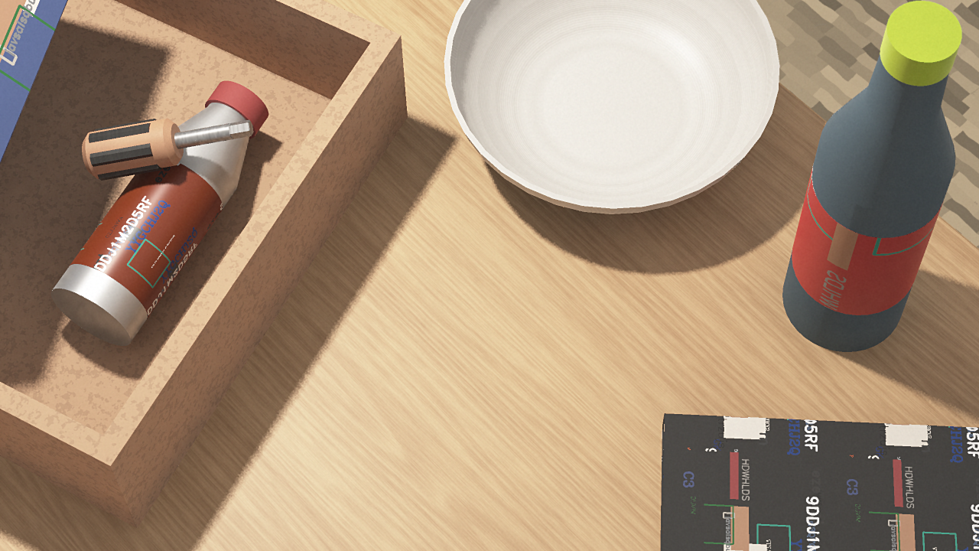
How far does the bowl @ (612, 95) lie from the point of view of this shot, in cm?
The bowl @ (612, 95) sits 108.9 centimetres from the camera.
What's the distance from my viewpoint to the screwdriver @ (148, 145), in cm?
The picture puts the screwdriver @ (148, 145) at a depth of 99.9 centimetres.
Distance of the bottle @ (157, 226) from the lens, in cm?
From where the picture was taken, the bottle @ (157, 226) is about 100.6 centimetres away.
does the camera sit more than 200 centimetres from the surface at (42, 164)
no
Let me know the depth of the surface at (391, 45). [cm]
The surface at (391, 45) lies at roughly 102.0 centimetres from the camera.
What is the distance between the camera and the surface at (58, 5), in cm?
The distance from the camera to the surface at (58, 5) is 97.6 centimetres.
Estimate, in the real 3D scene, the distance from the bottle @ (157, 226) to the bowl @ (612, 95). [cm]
The straight-line distance between the bottle @ (157, 226) and the bowl @ (612, 95) is 25.0 centimetres.
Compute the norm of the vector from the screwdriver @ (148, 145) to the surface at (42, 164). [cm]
The segment joining the screwdriver @ (148, 145) and the surface at (42, 164) has a length of 10.0 centimetres.
